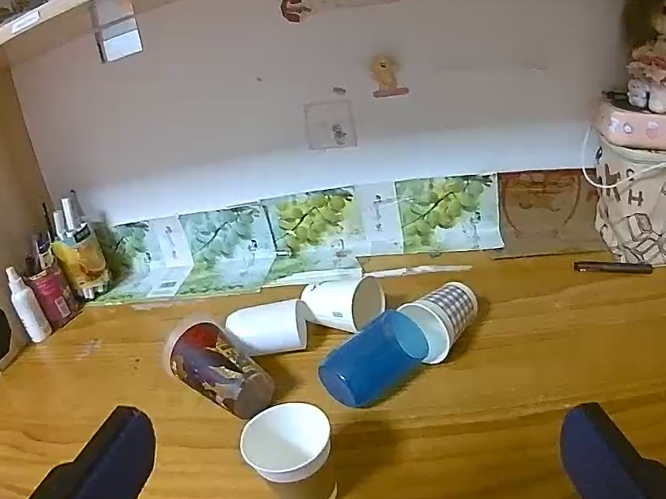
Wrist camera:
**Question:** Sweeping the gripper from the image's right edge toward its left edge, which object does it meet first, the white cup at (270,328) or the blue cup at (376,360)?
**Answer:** The blue cup.

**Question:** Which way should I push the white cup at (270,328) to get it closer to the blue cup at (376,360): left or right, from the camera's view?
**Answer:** Right.

